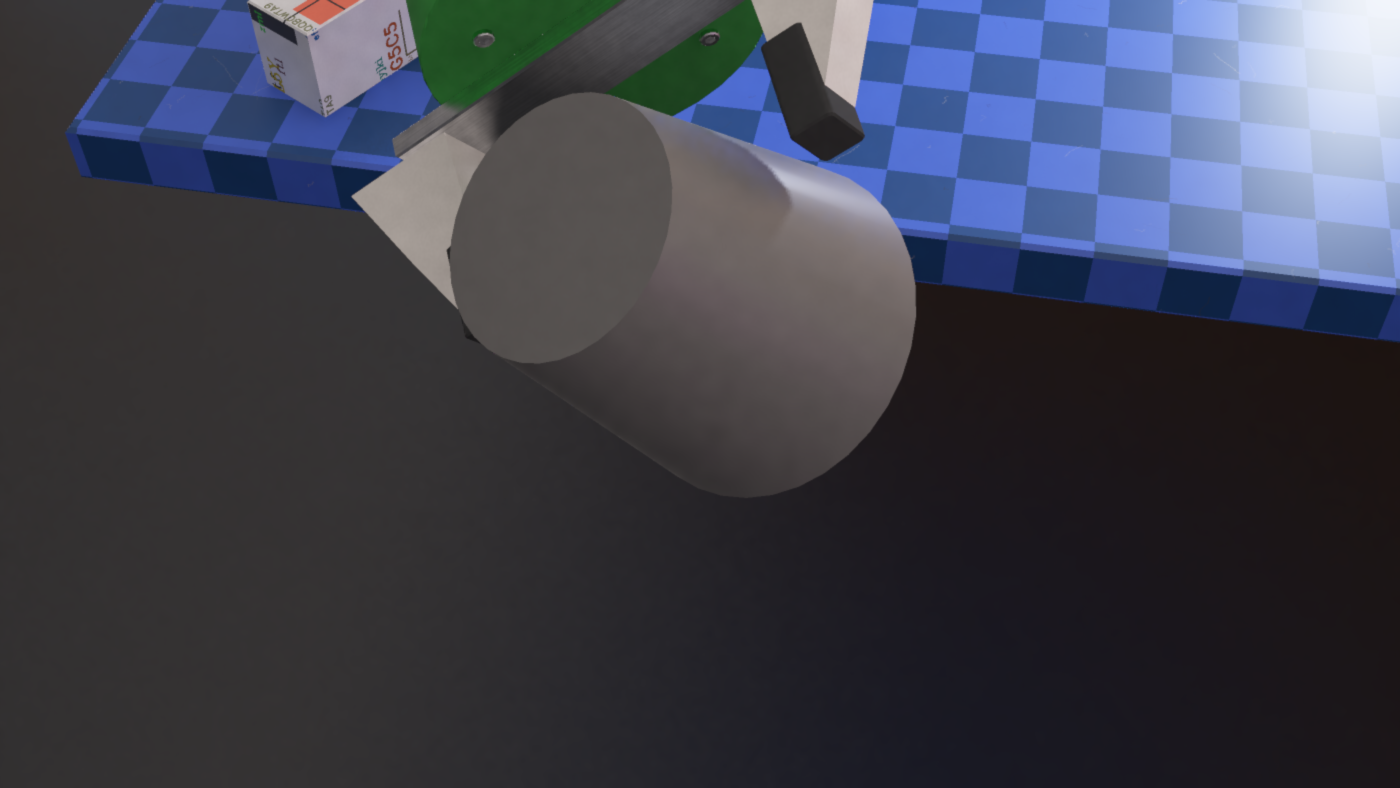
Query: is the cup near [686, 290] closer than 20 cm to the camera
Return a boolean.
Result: False
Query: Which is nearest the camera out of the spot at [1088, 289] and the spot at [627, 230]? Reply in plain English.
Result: The spot at [627, 230] is nearer.
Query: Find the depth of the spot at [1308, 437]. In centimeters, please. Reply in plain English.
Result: 178.9 cm.
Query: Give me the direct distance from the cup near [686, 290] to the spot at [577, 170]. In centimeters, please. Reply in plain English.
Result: 3.4 cm
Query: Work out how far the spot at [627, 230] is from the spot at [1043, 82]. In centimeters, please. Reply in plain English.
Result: The distance is about 49.4 cm.
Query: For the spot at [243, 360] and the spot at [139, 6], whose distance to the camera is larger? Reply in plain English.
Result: The more distant is the spot at [139, 6].
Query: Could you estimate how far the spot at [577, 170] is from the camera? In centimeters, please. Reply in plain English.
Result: Approximately 34.0 cm.
